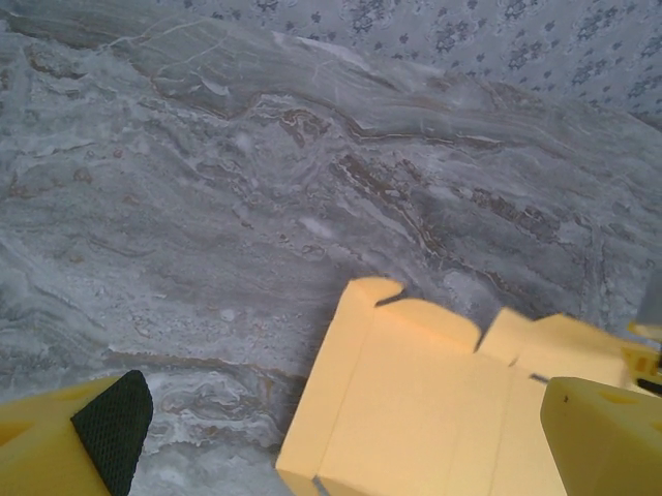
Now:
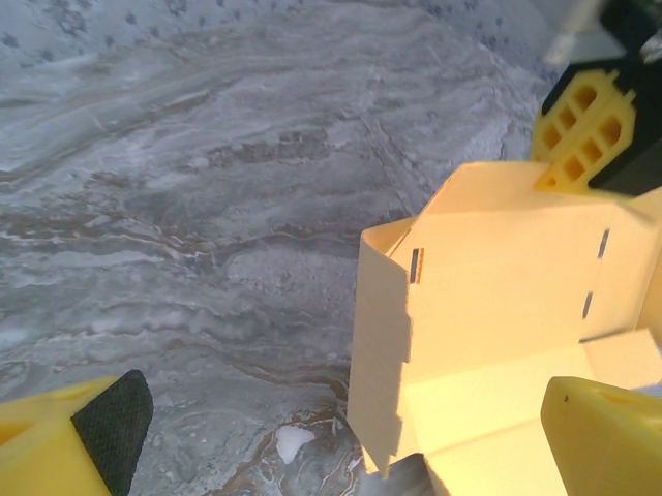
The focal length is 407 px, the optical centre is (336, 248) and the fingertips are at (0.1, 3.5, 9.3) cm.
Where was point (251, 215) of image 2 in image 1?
[478, 251]
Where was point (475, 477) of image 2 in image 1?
out of view
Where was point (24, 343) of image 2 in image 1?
[328, 240]
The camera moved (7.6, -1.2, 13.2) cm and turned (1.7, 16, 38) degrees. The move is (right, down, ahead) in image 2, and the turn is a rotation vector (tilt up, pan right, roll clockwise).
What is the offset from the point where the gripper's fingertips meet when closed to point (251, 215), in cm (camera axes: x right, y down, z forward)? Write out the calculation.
In image 1: (478, 251)
Lens distortion: small
Corrected for the turn = (478, 251) rotated by (-1.7, -16, -38) degrees = (344, 214)
Parallax in x = 344 − 251 = 93 px
Pixels from centre = 344 − 336 = 8 px
Depth = (focal length × move right − pixels from centre × move ahead) / parallax = (407 × 7.6 − 8 × 13.2) / 93 = (3093.2 − 105.6) / 93 = 2987.6 / 93 = 32.1 cm
Right of the camera = (x − centre x) × depth / focal length = (251 − 336) × 32.1 / 407 = -6.7 cm
Down from the camera = (y − centre y) × depth / focal length = (215 − 248) × 32.1 / 407 = -2.6 cm
Offset = (right, down, depth) − fingertips = (-6.7, -2.6, 32.1) − (0.1, 3.5, 9.3) = (-6.8, -6.1, 22.8) cm
Would closing now pinch that exact spot? no
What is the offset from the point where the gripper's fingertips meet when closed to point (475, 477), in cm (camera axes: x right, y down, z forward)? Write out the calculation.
In image 1: out of view, so can't triangulate
Estimated depth ≈ 21.3 cm
Right of the camera ≈ 7.4 cm
Down from the camera ≈ 12.2 cm
Offset = (right, down, depth) − fingertips = (7.4, 12.2, 21.3) − (0.1, 3.5, 9.3) = (7.3, 8.7, 12.0) cm
Would closing now pinch that exact spot? no
